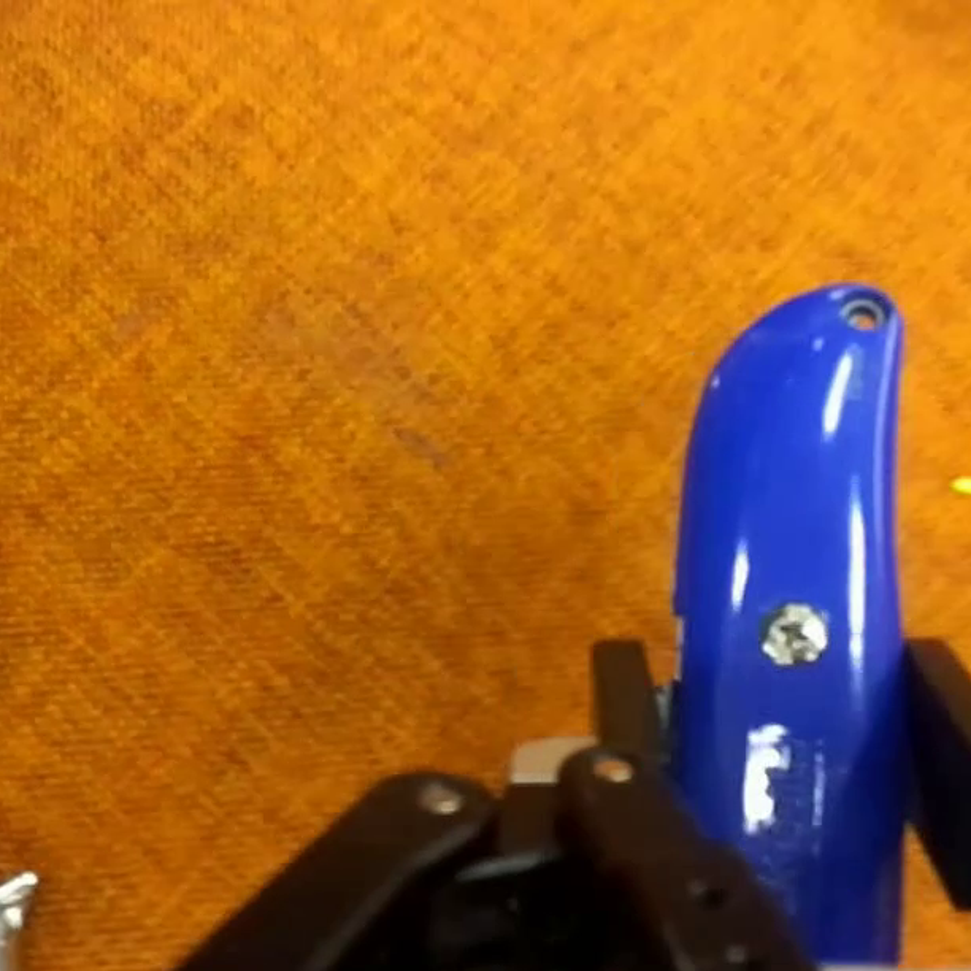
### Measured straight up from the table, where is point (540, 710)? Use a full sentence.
Measured up from the table, point (540, 710) is at 0.0 cm.

